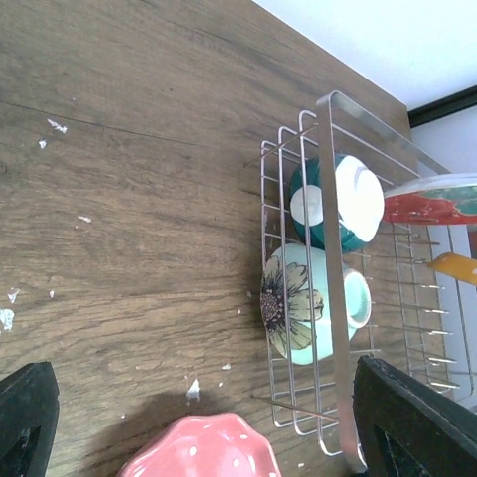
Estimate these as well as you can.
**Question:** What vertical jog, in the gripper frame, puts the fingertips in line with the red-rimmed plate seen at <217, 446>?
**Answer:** Move the gripper 216 millimetres down.

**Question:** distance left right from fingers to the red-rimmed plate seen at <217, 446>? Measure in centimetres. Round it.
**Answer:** It's 1 centimetre to the right.

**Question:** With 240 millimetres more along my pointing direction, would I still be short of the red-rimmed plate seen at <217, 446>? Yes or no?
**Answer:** no

